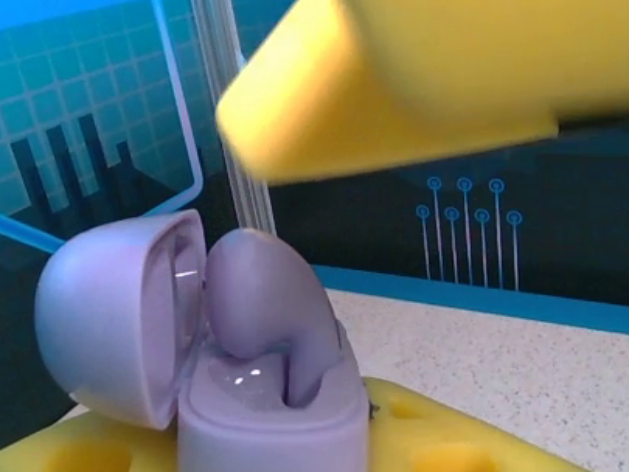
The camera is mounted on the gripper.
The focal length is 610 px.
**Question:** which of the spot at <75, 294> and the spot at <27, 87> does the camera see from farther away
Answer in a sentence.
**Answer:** Depth comparison of the spot at <75, 294> and the spot at <27, 87>: the farther is the spot at <27, 87>.

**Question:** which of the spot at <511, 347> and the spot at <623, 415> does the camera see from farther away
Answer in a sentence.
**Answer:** Depth comparison of the spot at <511, 347> and the spot at <623, 415>: the farther is the spot at <511, 347>.

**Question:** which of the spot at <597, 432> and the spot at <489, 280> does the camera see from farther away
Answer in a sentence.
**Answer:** Depth comparison of the spot at <597, 432> and the spot at <489, 280>: the farther is the spot at <489, 280>.

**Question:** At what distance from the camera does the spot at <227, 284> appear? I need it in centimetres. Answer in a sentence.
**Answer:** In camera coordinates, the spot at <227, 284> has a depth of 7.4 cm.

